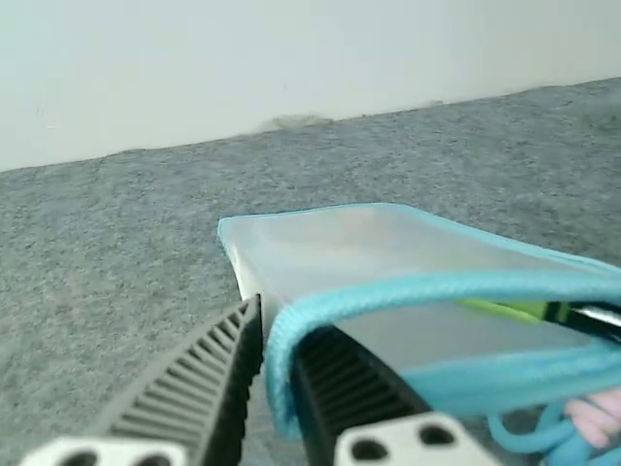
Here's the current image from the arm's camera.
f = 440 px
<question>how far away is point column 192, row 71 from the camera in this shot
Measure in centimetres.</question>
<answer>About 35.0 cm</answer>
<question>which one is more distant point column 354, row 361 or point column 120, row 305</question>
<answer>Point column 120, row 305</answer>
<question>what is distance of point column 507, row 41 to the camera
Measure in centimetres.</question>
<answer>About 38.4 cm</answer>
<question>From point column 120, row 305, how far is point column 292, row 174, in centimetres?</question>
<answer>About 14.7 cm</answer>
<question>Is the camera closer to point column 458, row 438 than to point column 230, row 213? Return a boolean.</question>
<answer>True</answer>
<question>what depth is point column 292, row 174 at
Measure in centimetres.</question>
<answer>About 32.3 cm</answer>
